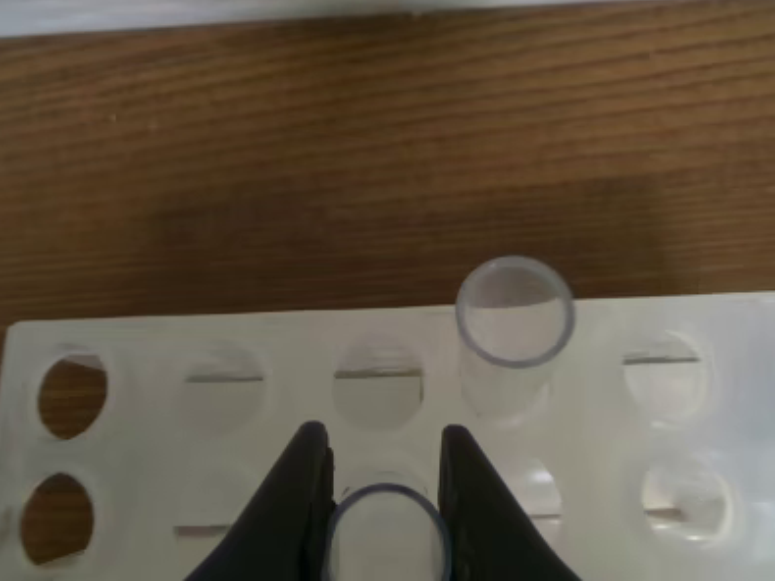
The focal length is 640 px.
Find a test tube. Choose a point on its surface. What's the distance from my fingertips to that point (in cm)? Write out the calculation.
Where the fingertips would meet: at (387, 463), depth ≈ 9.7 cm
Test tube: at (513, 305), depth ≈ 13.1 cm
Ahead = object depth - fingertip depth = 13.1 - 9.7 = 3.4 cm
Right of the fingertips ≈ 2.6 cm
Down from the fingertips ≈ -2.0 cm
Straight-line distance = √(ahead² + right² + down²) = √(3.4² + 2.6² + (-2.0)²) = 4.7 cm
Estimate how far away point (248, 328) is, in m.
0.127
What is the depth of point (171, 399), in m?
0.125
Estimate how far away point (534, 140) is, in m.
0.245
